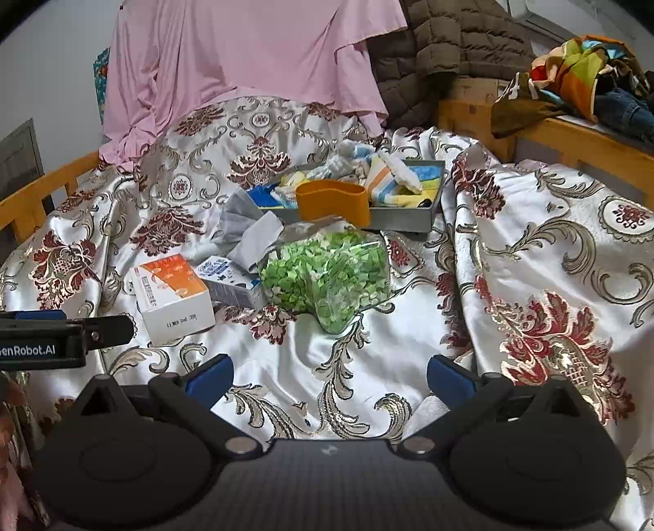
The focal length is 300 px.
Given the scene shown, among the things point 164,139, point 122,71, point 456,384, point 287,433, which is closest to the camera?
point 456,384

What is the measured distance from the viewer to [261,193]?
1.873 ft

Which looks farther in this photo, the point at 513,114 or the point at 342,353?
the point at 513,114

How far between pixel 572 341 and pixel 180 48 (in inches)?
54.94

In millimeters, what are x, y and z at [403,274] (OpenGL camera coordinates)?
(84, 11, -340)

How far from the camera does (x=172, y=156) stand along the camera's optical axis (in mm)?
641

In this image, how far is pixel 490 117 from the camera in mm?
509

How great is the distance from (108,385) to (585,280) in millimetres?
364

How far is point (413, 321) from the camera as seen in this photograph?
27.7 cm

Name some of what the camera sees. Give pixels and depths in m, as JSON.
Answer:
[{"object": "blue-and-white box", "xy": [227, 276], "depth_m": 0.345}, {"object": "orange cup", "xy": [333, 202], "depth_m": 0.322}, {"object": "orange-and-white box", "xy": [172, 294], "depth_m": 0.278}, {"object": "grey tray", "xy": [431, 211], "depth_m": 0.367}]

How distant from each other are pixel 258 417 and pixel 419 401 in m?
0.125

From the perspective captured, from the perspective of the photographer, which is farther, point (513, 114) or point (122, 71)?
point (122, 71)

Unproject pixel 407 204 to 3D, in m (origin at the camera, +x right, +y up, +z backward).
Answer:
(0.113, 0.117, -0.424)

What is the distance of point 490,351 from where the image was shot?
7.24 inches

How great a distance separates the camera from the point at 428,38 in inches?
22.12

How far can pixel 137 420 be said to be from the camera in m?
0.056

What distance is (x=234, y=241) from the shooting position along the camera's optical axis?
1.314ft

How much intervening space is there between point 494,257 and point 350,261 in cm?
16.9
